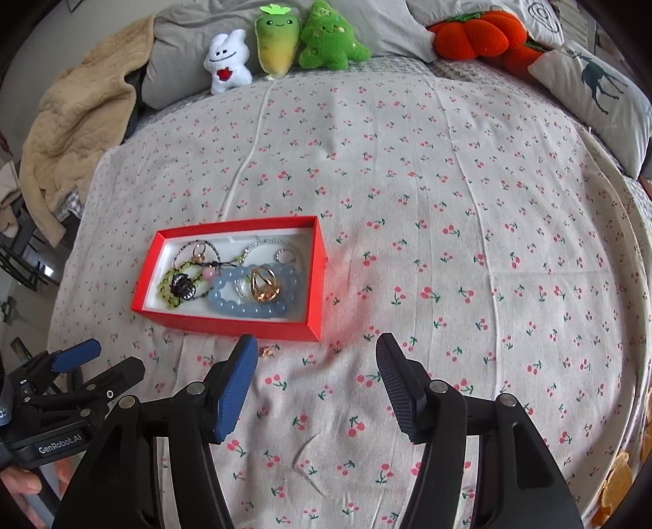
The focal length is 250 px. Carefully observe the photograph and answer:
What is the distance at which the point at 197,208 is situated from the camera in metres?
0.310

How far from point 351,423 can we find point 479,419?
0.448ft

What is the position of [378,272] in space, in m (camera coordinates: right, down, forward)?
(0.054, -0.003, 0.228)

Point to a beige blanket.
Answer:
(73,121)

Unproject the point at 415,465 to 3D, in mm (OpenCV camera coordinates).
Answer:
(74, 148, 143)

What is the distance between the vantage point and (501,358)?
0.549ft

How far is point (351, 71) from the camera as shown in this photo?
1.377 feet

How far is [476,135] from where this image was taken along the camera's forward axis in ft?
0.908

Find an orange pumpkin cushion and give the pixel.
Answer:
[476, 34]

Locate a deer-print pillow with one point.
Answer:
[590,94]

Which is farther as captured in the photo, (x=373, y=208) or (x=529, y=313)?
(x=373, y=208)

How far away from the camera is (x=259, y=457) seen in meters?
0.167

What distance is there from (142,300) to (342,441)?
22.9cm

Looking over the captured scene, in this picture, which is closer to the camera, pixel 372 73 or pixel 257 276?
pixel 257 276

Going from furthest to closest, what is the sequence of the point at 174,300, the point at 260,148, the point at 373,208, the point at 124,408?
the point at 260,148 > the point at 373,208 > the point at 174,300 > the point at 124,408

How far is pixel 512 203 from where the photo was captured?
0.227m

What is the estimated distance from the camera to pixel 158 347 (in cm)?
23.2

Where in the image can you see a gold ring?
[265, 285]

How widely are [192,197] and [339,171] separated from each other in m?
0.214

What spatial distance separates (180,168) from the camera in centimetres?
37.5

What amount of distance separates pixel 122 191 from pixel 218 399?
0.603m

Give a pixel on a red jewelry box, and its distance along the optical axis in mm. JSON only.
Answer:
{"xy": [228, 325], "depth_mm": 193}
